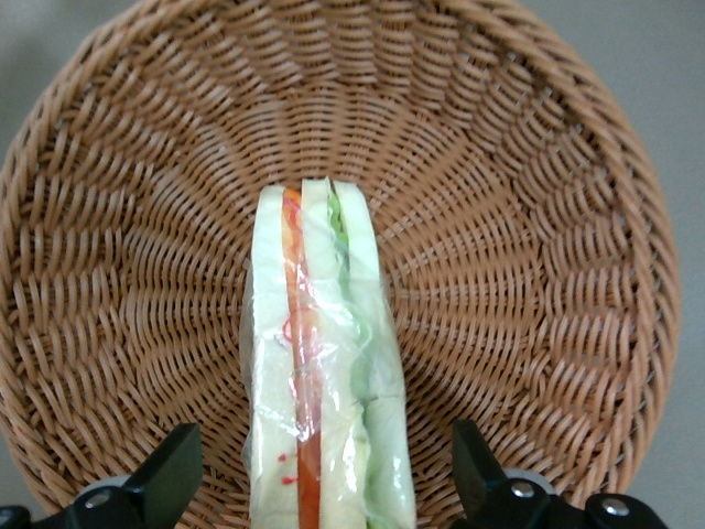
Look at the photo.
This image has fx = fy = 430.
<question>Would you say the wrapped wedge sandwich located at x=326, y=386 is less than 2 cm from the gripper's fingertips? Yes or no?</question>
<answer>no</answer>
